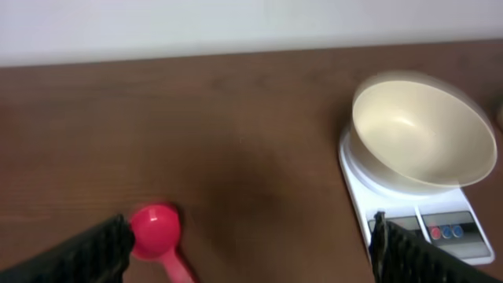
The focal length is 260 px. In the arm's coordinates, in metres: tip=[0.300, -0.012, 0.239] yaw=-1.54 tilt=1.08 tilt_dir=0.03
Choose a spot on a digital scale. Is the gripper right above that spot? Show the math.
Digital scale: pixel (437, 216)
Where the gripper would land: below the image
Offset right in the image ≈ 0.242 m
Offset up in the image ≈ 0.089 m
Image right, in the arm's axes = (cos(yaw), sin(yaw)) = (cos(-1.54), sin(-1.54)) = (0.031, -1.000)
Image up, in the arm's axes = (-sin(yaw), cos(yaw)) = (1.000, 0.031)
Move = offset right × image right + offset up × image up = 0.242 × (0.031, -1.000) + 0.089 × (1.000, 0.031) = (0.097, -0.239) m
Target = tip + move = (0.300, -0.012) + (0.097, -0.239) = (0.397, -0.251) m
Length of the move = √(0.097² + (-0.239)²) = 0.258 m
Lined up (within 0.02 m)? 0.258 ≥ 0.02, so no
